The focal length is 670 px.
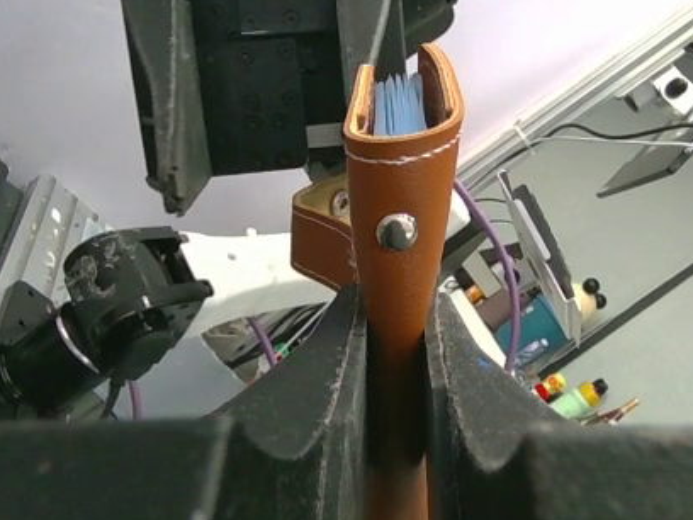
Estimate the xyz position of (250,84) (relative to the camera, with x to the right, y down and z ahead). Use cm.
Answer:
(-3.6, -6.6, 25.0)

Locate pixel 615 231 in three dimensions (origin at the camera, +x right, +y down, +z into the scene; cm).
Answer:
(135.0, -13.9, 322.5)

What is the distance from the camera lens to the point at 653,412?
260.6 centimetres

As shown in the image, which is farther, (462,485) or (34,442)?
(462,485)

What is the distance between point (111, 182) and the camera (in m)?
0.74

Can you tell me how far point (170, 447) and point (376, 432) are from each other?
0.10 m

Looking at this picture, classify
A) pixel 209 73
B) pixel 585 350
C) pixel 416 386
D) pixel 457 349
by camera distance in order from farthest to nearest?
pixel 585 350
pixel 209 73
pixel 416 386
pixel 457 349

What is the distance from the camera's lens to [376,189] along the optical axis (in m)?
0.11

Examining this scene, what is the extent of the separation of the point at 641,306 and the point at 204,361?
2610mm

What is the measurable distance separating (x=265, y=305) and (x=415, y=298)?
421 mm

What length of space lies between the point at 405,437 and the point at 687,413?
2807 millimetres

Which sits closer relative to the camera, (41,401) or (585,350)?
(41,401)

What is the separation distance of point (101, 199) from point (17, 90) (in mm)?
144

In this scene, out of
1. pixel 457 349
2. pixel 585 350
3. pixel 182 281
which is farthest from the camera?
pixel 585 350

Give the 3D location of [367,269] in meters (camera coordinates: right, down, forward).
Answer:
(0.004, 0.002, 0.117)

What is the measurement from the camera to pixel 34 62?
2.116ft

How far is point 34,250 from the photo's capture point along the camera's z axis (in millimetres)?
627

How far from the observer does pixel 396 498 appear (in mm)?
140

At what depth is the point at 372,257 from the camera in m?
0.12

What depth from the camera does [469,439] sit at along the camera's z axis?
0.07 meters

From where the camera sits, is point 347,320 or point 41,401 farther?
point 41,401

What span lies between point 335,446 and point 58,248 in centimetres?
65.4

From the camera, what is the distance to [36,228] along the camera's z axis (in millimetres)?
649
